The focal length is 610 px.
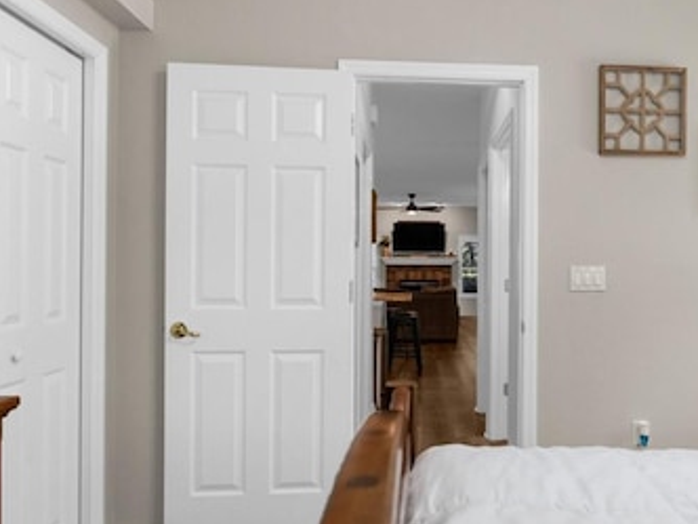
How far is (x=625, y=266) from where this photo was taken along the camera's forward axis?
2568 millimetres

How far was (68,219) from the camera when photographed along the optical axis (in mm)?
2569

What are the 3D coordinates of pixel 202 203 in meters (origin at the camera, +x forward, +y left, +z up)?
(2.68, 0.57, 0.24)

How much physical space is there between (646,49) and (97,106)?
2.33 metres

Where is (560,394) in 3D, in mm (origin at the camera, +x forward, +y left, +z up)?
(2589, -951, -595)

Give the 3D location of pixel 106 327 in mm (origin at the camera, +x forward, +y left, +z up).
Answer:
(2739, 959, -269)

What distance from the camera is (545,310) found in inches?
103

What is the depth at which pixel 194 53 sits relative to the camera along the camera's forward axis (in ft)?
9.09

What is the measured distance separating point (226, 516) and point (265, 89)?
1.78m

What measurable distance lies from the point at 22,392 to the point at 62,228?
61 cm

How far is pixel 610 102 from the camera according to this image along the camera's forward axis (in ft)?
8.40

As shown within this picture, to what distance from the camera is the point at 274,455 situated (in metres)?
2.64

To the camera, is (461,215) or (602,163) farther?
(461,215)

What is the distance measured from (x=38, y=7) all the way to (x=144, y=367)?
4.58 feet

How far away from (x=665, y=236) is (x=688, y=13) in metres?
1.02

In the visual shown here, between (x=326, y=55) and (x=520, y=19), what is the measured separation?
867 millimetres

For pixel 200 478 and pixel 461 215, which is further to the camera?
pixel 461 215

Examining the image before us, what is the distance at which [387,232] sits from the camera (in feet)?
43.6

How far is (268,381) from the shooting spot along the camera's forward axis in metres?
2.65

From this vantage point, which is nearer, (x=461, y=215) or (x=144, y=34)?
(x=144, y=34)

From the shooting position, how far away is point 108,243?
275 cm
